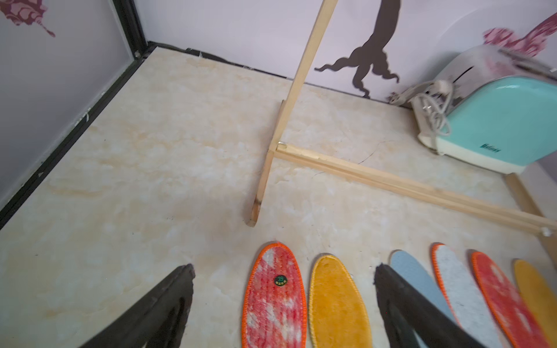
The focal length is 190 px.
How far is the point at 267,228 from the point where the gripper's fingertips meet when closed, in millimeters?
205

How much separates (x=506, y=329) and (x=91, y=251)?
57.3 centimetres

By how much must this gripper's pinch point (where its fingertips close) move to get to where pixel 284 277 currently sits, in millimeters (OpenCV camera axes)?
(4, 87, 163)

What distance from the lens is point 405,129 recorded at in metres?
0.523

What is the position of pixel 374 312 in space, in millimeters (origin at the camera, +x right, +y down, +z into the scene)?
(129, 187, 267)

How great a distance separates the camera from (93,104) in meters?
0.383

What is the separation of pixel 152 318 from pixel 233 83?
1.544ft

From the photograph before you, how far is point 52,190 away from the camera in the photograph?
0.261 meters

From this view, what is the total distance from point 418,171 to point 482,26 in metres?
0.376

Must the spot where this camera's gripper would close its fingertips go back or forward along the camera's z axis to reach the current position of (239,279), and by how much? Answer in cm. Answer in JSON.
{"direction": "forward", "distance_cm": 15.7}

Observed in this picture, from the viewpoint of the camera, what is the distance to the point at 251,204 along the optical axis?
31.0cm

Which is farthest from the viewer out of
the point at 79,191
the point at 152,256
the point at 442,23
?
the point at 442,23

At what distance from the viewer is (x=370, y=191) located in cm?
37.9

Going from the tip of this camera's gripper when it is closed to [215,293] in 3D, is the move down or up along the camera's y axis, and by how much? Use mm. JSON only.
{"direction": "down", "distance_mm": 96}

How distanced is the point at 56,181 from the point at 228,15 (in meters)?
0.444

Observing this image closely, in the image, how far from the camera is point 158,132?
34.7 centimetres

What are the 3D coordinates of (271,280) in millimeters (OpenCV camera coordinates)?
(-11, 139, 254)

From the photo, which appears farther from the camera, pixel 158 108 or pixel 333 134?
pixel 333 134

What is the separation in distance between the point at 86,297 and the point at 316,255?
0.276m

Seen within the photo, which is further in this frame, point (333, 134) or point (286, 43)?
point (286, 43)

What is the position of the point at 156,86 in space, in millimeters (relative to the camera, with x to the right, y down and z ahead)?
(-261, -157, 409)

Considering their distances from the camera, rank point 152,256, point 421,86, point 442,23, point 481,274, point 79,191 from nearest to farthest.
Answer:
1. point 152,256
2. point 79,191
3. point 481,274
4. point 442,23
5. point 421,86

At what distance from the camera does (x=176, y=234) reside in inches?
10.40

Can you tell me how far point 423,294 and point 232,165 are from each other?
1.149 feet

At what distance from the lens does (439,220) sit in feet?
1.233

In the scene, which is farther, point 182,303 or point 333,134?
point 333,134

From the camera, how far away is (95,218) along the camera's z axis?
254 mm
